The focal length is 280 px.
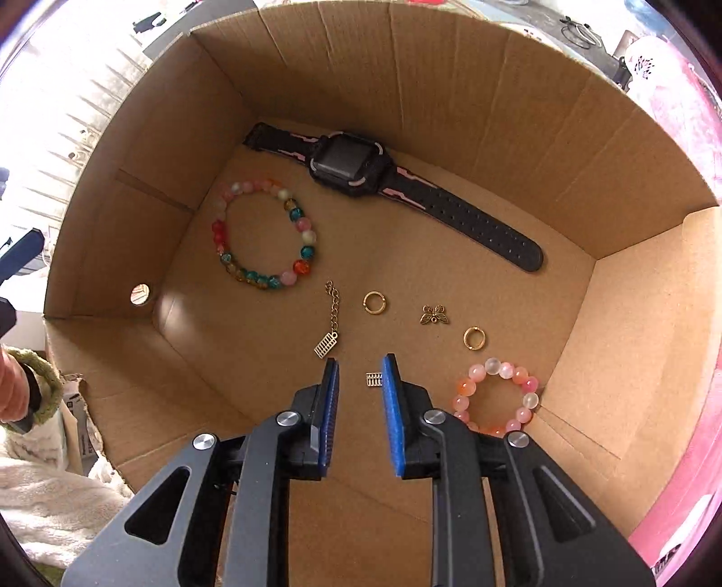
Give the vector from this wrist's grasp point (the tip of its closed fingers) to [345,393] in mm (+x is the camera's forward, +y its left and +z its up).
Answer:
(30, 8, -20)

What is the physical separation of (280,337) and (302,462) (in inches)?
4.49

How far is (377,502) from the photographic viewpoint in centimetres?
14.8

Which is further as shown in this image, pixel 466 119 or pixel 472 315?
pixel 472 315

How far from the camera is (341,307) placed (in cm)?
16.5

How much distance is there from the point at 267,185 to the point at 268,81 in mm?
78

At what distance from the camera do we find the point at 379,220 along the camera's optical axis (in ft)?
0.54

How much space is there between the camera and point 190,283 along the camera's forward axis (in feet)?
0.63

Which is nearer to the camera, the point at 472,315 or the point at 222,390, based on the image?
the point at 472,315

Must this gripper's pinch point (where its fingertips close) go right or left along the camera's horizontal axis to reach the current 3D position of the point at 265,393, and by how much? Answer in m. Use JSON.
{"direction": "left", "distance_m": 0.063}

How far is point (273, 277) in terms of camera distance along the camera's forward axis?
0.556 feet

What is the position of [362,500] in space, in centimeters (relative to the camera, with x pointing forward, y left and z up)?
(14.5, -0.3, -13.1)

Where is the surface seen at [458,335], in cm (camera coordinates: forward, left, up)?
(15.0, -5.7, -2.1)

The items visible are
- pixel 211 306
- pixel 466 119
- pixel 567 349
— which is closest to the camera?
pixel 466 119

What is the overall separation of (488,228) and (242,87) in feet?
0.67

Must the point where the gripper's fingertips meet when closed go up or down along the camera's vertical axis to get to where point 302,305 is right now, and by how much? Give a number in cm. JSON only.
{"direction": "up", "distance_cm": 3.2}

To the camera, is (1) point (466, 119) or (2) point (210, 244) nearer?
(1) point (466, 119)

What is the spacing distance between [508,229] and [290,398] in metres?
0.17

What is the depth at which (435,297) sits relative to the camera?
0.15 m

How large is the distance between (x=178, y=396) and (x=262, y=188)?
15.6 cm

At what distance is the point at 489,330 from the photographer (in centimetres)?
14.6

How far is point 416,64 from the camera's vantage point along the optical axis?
0.09 meters

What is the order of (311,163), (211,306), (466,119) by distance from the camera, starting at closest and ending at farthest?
1. (466,119)
2. (311,163)
3. (211,306)

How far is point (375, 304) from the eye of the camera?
0.528ft

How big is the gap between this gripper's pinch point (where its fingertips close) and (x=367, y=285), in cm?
5.6

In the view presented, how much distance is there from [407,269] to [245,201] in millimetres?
129

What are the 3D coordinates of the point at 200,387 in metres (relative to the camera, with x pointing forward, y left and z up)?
(0.173, 0.115, -0.065)
